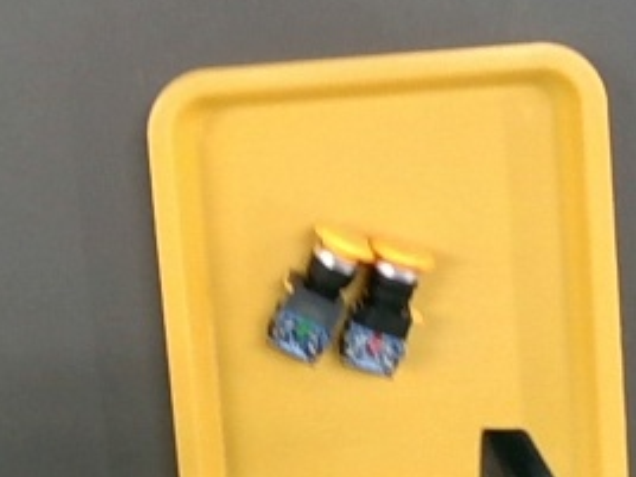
Prompt: How far back from the lens is the yellow tray at (532, 276) in centimeters?
Response: Roughly 57.2cm

Prompt: Tell me the distance from the viewpoint to point (383, 88). [centimeters]
Response: Roughly 54.5cm

Prompt: Kindly provide the distance between the yellow tray at (532, 276) and point (383, 88). [centimeters]
Response: Roughly 14.6cm

Prompt: So how far away from us is point (444, 17) in this picture in centimeters?
Response: Roughly 54.7cm

Prompt: How far off is point (414, 331) from whoever took this picture in centimeters?
Response: Roughly 57.8cm

